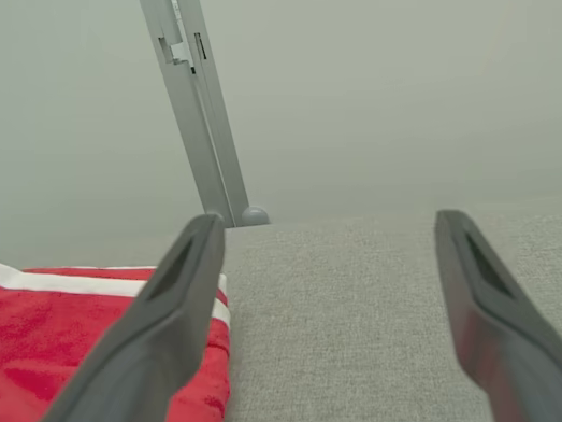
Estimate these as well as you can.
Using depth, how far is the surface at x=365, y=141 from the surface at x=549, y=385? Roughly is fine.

Roughly 67 cm in a straight line.

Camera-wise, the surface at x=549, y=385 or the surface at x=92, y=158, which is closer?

The surface at x=549, y=385 is closest.

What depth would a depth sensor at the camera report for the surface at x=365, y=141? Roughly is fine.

It's about 73 cm away.

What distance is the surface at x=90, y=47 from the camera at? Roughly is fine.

The surface at x=90, y=47 sits about 74 cm away.

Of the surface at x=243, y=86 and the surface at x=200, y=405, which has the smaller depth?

The surface at x=200, y=405 is closest.

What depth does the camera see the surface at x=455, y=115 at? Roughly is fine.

Roughly 69 cm.

